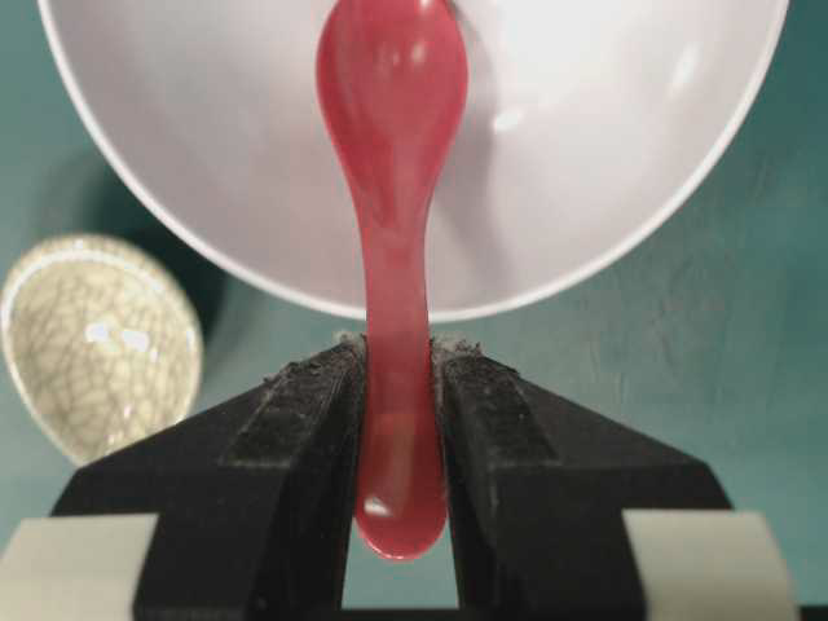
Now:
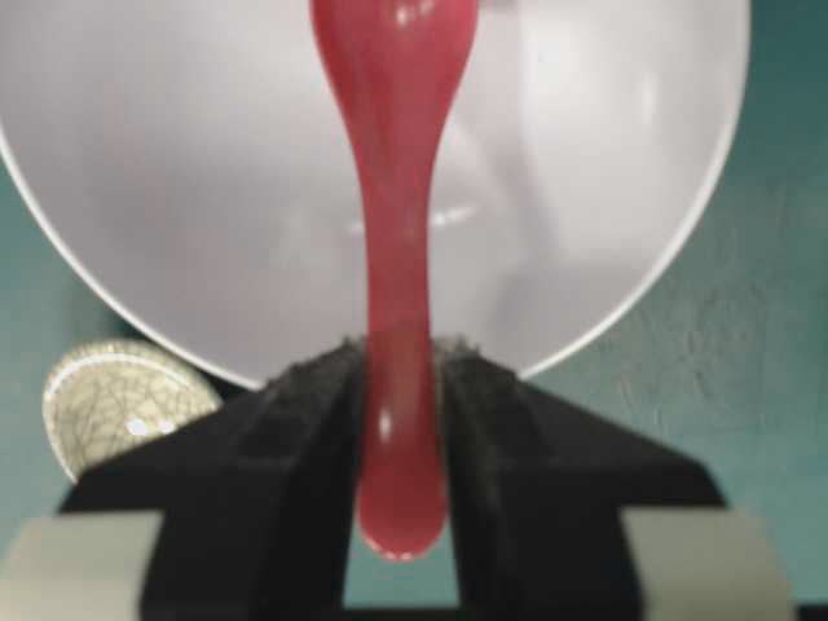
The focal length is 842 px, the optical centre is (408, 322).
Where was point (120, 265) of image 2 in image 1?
[130, 130]
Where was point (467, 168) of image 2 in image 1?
[478, 96]
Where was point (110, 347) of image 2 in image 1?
[85, 242]
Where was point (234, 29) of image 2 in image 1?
out of view
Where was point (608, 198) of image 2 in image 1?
[622, 124]
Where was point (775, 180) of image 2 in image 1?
[761, 151]
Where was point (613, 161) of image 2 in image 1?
[631, 89]
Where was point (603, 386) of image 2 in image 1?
[572, 343]
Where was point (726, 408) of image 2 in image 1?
[686, 377]
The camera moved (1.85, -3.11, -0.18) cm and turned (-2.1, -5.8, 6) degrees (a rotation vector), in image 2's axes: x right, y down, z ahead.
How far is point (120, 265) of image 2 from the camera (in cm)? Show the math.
Same point in image 1: (130, 130)
Lens distortion: small
Corrected for the turn = (130, 130) rotated by (2.1, 5.8, -6) degrees = (200, 129)
Disparity in y = 129 - 265 = -136 px
Pixels from centre = 129 - 322 = -193 px
Depth = (focal length * move down - pixels from centre * move ahead) / disparity = (842 * (-3.11) - (-193) * (-0.18)) / (-136) = (-2618.62 - 34.74) / (-136) = -2653.36 / (-136) = 19.5 cm
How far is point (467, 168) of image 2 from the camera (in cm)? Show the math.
Same point in image 1: (478, 96)
Lens distortion: small
Corrected for the turn = (478, 96) rotated by (2.1, 5.8, -6) degrees = (540, 49)
Disparity in y = 49 - 168 = -119 px
Pixels from centre = 49 - 322 = -273 px
Depth = (focal length * move down - pixels from centre * move ahead) / disparity = (842 * (-3.11) - (-273) * (-0.18)) / (-119) = (-2618.62 - 49.14) / (-119) = -2667.76 / (-119) = 22.4 cm
